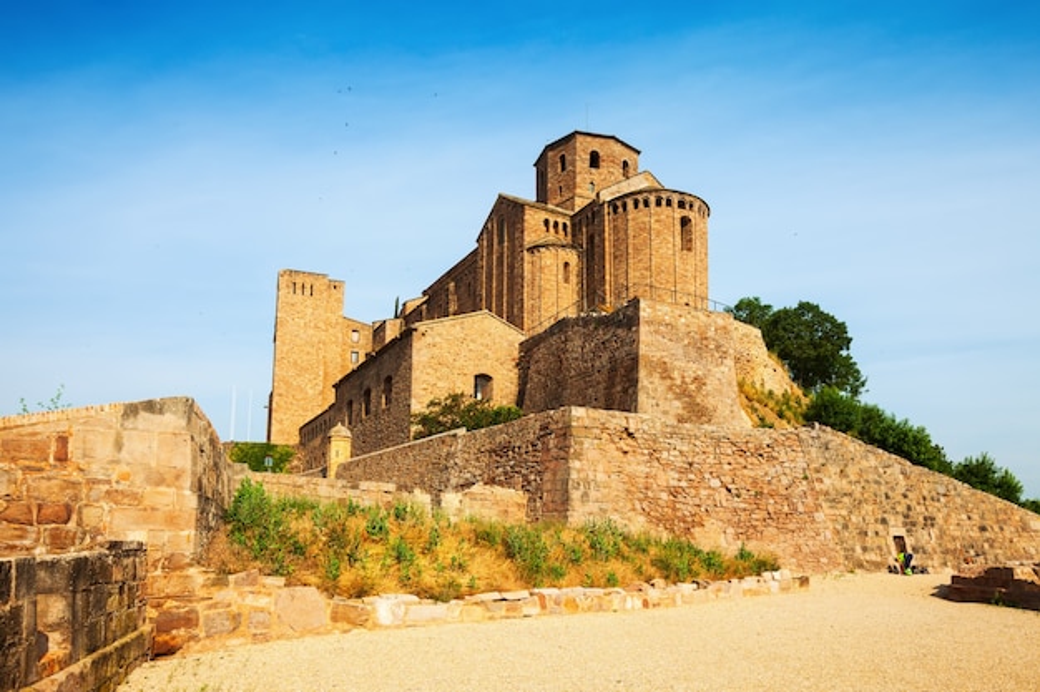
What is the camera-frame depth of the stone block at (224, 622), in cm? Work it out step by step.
Opposite edges: (201, 624), (242, 618)
Real size parallel to the image plane ≈ 39.5 cm
Size in pixels = √((242 − 201)² + (624 − 618)²) = 41 px
Focal length ≈ 850 px
Depth = focal length × real size ÷ size in pixels = 850 × 39.5 ÷ 41 = 818.9 cm
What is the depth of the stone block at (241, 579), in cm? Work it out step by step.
Opposite edges: (228, 582), (259, 577)
Real size parallel to the image plane ≈ 31.4 cm
Size in pixels = √((259 − 228)² + (582 − 577)²) = 31 px
Depth = focal length × real size ÷ size in pixels = 850 × 31.4 ÷ 31 = 861.0 cm
